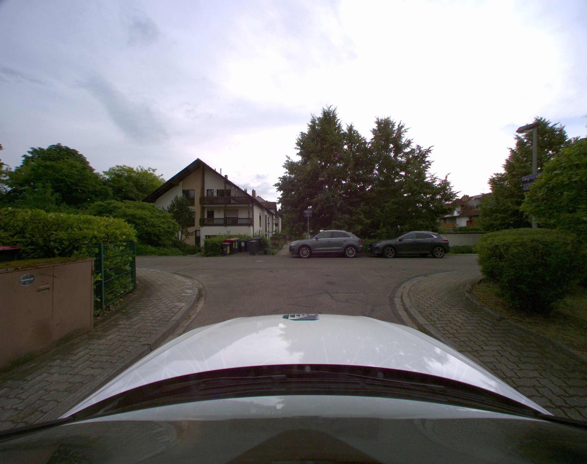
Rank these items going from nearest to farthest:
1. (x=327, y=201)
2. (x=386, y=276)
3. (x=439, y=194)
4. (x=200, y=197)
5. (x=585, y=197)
1. (x=585, y=197)
2. (x=386, y=276)
3. (x=327, y=201)
4. (x=439, y=194)
5. (x=200, y=197)

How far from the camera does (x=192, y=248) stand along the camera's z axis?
2542cm

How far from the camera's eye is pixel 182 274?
27.9 ft

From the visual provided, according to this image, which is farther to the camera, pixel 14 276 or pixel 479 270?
pixel 479 270

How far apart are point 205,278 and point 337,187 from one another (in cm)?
1369

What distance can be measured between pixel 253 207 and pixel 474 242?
27456 mm

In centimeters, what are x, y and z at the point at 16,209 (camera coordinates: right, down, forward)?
(-404, -31, 315)

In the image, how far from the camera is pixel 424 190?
15.0 meters

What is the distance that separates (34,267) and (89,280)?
742 mm

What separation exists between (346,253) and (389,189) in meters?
7.99

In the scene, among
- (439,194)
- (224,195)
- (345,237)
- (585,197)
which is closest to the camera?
(585,197)

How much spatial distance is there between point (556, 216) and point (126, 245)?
6.69 m

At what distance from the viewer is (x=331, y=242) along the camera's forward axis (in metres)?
12.5

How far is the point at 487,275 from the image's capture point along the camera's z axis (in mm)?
4219

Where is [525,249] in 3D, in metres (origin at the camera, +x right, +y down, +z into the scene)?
(3.76, 0.30, 3.62)

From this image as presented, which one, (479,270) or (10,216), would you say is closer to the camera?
(10,216)

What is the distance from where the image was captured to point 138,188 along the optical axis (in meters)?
41.0

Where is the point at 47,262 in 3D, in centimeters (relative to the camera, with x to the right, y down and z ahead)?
(-304, 37, 267)

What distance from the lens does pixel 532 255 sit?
3.69 meters

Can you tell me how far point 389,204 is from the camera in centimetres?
1639

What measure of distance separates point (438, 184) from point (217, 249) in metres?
16.4

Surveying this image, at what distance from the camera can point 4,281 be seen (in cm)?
224
